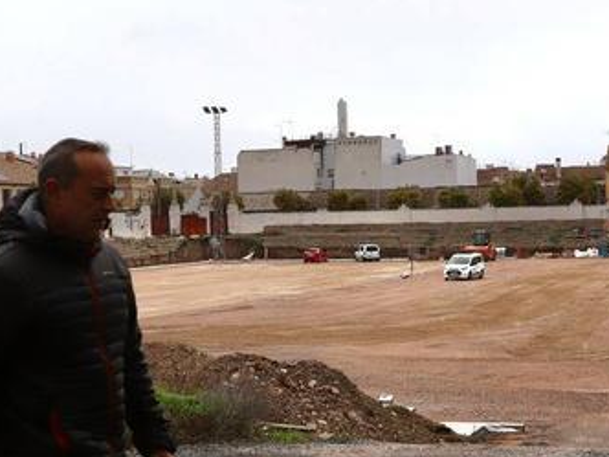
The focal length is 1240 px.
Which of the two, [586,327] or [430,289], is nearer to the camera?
[586,327]

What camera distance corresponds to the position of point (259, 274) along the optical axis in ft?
216

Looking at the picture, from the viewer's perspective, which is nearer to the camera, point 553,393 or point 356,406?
point 356,406

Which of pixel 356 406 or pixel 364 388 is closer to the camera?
pixel 356 406

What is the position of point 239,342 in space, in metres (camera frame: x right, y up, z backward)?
(-1.58, -2.76, -30.08)

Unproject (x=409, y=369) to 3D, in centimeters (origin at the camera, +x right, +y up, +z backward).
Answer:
(204, -274, -2414)

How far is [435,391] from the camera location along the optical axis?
2102 centimetres

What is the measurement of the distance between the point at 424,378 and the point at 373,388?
61.1 inches

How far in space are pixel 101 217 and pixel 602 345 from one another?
26111mm

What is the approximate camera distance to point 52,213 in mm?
3594

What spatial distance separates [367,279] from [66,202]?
5515 centimetres

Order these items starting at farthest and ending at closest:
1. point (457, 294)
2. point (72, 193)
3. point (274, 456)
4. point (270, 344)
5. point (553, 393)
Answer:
point (457, 294) → point (270, 344) → point (553, 393) → point (274, 456) → point (72, 193)

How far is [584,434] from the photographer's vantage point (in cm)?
1642

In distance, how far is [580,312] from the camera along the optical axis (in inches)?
1480

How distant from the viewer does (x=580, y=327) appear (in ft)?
108

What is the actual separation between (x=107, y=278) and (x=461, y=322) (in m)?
31.8

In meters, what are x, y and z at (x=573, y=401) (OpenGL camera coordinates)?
(4.25, -2.73, -19.79)

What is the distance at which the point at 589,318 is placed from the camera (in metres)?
35.7

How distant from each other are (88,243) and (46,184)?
211 mm

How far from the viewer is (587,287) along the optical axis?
161ft

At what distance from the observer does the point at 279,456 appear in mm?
10908

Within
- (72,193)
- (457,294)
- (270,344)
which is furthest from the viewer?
(457,294)

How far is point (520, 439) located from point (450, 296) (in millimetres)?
29800
